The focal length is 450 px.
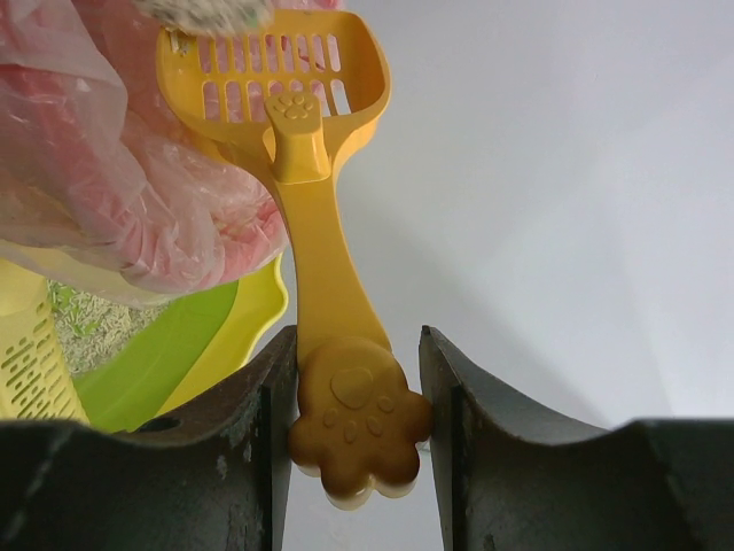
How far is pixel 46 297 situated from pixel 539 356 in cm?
67.4

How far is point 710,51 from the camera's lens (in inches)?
19.15

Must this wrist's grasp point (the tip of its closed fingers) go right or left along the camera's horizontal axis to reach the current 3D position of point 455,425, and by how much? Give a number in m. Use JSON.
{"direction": "right", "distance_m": 0.021}

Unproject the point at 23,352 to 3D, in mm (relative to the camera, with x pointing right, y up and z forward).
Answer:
(-207, -47, 268)

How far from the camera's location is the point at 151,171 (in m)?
0.17

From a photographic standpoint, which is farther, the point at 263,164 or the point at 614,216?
the point at 614,216

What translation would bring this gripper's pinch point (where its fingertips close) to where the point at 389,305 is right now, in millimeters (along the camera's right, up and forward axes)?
(43, -31, 589)

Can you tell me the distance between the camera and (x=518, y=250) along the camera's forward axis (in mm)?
647

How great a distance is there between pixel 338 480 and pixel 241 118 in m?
0.16

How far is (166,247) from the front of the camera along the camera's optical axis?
6.05 inches

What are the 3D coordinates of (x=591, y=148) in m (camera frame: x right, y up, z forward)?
(0.285, 0.160, 0.559)

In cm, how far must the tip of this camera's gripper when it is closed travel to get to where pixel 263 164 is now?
6.9

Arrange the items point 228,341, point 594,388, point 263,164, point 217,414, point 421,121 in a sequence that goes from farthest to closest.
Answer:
point 594,388
point 421,121
point 228,341
point 263,164
point 217,414

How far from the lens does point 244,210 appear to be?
0.25 meters

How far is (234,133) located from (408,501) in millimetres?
732

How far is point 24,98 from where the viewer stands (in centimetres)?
9.3

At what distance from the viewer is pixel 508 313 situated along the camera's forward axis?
2.304 feet

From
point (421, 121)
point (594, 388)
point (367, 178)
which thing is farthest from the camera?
point (594, 388)

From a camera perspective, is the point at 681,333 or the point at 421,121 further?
the point at 681,333

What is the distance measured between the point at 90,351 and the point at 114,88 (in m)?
0.42

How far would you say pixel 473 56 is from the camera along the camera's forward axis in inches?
21.05

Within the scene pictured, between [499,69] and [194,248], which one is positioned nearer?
[194,248]

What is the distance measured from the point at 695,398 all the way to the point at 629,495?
865 millimetres

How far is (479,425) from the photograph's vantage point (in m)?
0.08

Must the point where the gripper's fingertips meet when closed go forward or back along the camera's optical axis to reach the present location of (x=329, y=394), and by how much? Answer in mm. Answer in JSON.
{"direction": "back", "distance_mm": 35}

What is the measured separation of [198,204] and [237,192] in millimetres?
54

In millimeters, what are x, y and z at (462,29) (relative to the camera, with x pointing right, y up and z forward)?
(115, 290, 522)
